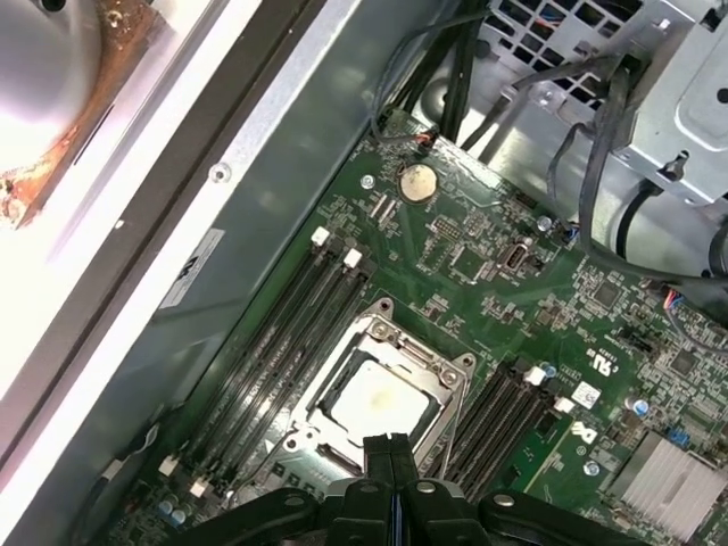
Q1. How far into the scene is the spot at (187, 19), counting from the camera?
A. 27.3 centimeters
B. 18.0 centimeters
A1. A. 27.3 centimeters

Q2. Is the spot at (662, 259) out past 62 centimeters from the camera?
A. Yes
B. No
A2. B. No

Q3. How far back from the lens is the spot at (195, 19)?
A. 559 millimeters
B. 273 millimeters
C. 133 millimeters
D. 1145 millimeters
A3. B. 273 millimeters

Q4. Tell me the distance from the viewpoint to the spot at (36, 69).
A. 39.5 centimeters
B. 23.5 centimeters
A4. B. 23.5 centimeters

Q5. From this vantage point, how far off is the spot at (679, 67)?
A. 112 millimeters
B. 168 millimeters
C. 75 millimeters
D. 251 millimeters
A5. B. 168 millimeters

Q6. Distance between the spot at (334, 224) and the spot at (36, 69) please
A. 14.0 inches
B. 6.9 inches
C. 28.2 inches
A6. B. 6.9 inches

